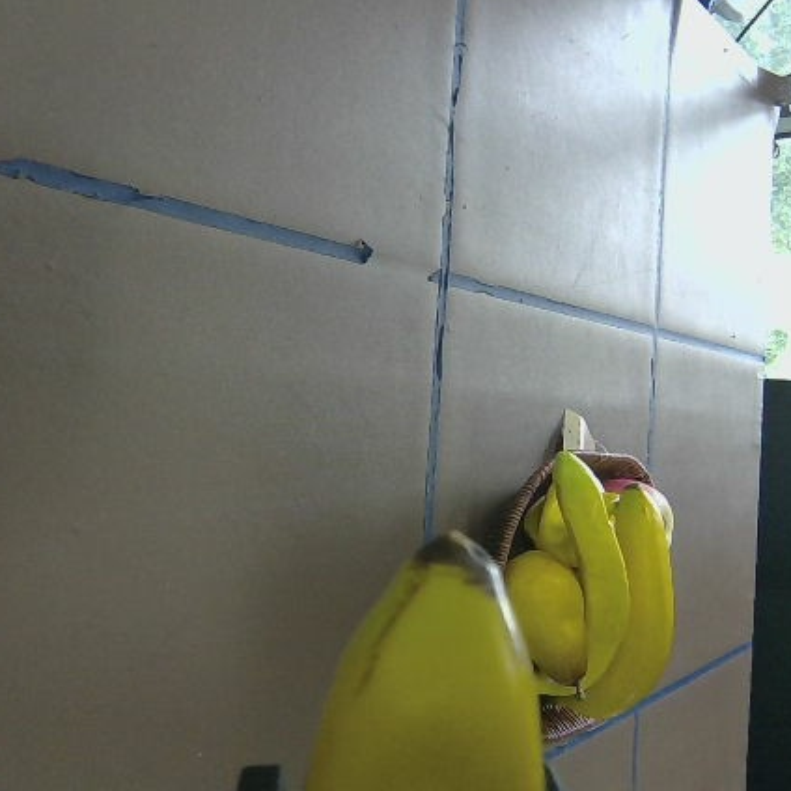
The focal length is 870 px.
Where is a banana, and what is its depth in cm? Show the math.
Position in the image: (433, 706)
Opposite edges: (340, 662), (528, 662)
Apparent size = 528 − 340 = 188 px
Real size ≈ 3.3 cm
Depth = focal length × real size ÷ apparent size = 870 × 3.3 ÷ 188 = 15.3 cm
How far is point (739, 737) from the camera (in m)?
1.159
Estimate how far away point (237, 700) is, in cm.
49.0
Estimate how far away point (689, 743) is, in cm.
102.3
